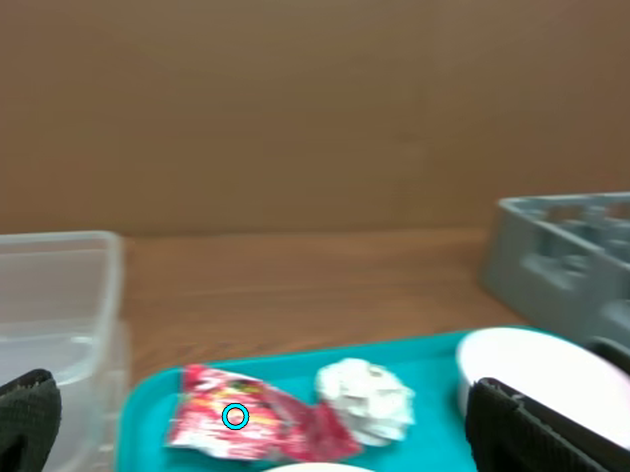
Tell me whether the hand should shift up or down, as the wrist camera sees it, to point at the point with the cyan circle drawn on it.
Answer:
down
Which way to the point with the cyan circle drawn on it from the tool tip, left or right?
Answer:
left
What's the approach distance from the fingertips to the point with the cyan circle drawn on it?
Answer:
approximately 15.1 centimetres
